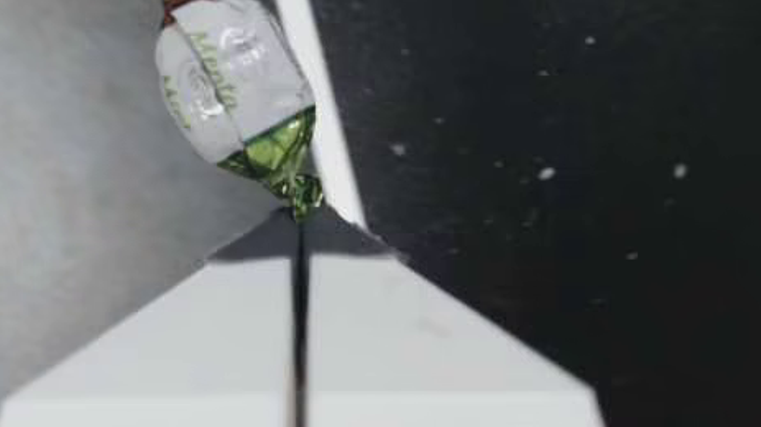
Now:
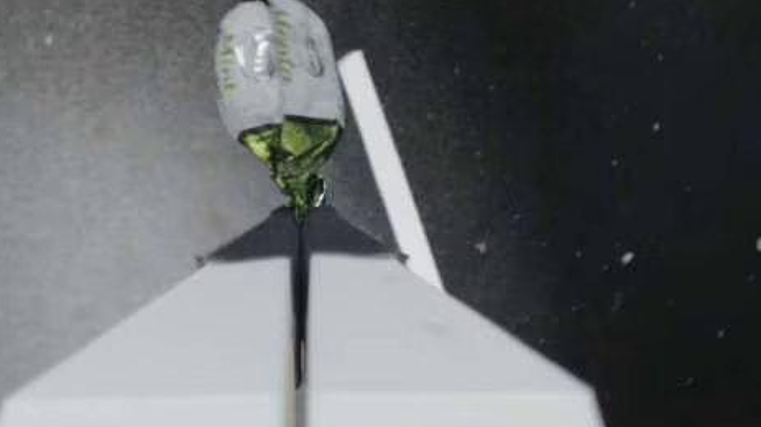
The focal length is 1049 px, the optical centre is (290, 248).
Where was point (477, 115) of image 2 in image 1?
[406, 8]
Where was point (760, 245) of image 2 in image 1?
[679, 172]
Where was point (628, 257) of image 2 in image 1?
[548, 173]
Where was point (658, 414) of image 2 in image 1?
[562, 334]
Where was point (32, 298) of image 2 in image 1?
out of view
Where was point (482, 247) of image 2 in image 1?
[399, 149]
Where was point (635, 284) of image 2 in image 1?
[552, 201]
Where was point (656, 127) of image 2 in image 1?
[590, 39]
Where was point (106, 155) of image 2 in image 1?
out of view
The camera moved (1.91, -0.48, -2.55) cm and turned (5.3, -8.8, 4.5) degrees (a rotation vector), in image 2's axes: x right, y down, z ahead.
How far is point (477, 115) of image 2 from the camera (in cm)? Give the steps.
In image 1: (406, 8)
Lens distortion: small
Corrected for the turn = (406, 8) rotated by (-5.3, 8.8, -4.5) degrees = (554, 88)
Shift in x = 554 − 477 = 77 px
Pixels from centre = 554 − 290 = 264 px
Depth = (focal length × move right − pixels from centre × move ahead) ÷ shift = (1049 × 1.91 − 264 × (-2.55)) ÷ 77 = (2003.59 − (-673.2)) ÷ 77 = 2676.79 ÷ 77 = 34.8 cm
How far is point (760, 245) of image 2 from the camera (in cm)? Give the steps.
In image 1: (679, 172)
Lens distortion: small
Corrected for the turn = (679, 172) rotated by (-5.3, 8.8, -4.5) degrees = (869, 228)
Shift in x = 869 − 760 = 109 px
Pixels from centre = 869 − 290 = 579 px
Depth = (focal length × move right − pixels from centre × move ahead) ÷ shift = (1049 × 1.91 − 579 × (-2.55)) ÷ 109 = (2003.59 − (-1476.45)) ÷ 109 = 3480.04 ÷ 109 = 31.9 cm
